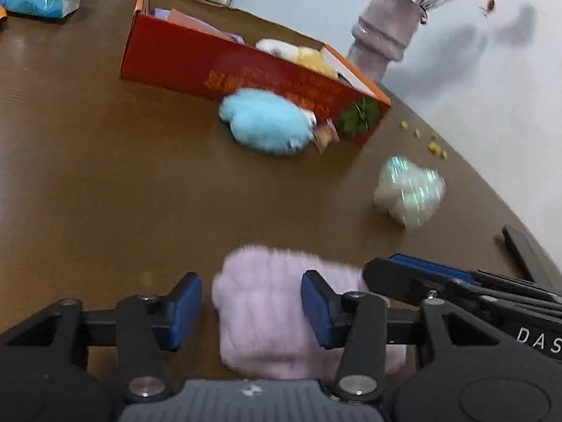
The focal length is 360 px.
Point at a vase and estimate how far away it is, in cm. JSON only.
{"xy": [382, 31], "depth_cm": 70.5}
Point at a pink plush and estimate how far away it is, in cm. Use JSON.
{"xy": [267, 339], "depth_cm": 14.0}
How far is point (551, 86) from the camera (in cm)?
55.7
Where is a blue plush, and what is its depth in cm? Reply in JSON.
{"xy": [267, 123], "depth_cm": 32.0}
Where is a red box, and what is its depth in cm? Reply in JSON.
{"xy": [168, 55], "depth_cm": 32.7}
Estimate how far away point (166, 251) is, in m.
0.20
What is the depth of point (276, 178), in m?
0.31
